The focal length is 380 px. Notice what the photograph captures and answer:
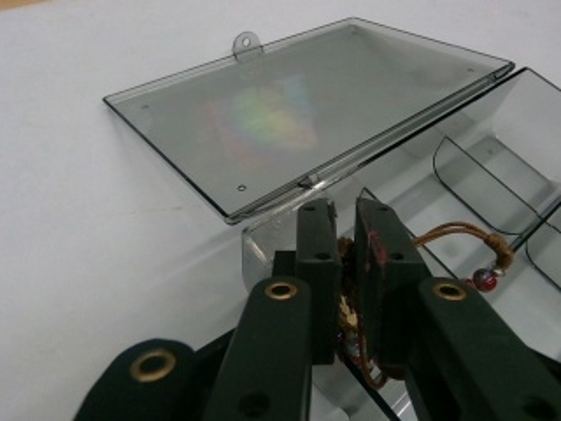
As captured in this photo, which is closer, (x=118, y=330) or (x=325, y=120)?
(x=118, y=330)

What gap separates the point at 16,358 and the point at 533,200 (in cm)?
24.3

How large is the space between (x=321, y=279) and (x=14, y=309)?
0.409 feet

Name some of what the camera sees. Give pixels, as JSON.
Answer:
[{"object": "brown beaded cord bracelet", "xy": [498, 249]}]

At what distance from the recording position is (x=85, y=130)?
0.19m

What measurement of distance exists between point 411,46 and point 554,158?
127 mm

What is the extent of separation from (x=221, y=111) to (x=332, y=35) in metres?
0.11

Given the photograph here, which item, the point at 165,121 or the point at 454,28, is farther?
the point at 454,28

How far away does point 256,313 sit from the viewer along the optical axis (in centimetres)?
6.5

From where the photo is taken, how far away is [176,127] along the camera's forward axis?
0.655ft

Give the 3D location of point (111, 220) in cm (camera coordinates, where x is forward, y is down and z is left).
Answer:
(16.7, 0.4, 7.2)

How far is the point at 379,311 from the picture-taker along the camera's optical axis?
0.08 m

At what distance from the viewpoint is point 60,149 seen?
7.26 inches

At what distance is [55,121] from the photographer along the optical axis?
0.19 m

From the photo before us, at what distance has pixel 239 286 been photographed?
0.16m

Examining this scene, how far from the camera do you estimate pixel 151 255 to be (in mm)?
160

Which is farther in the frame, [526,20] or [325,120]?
[526,20]

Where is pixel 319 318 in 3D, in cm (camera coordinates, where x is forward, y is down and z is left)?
(7.9, 2.2, -0.8)
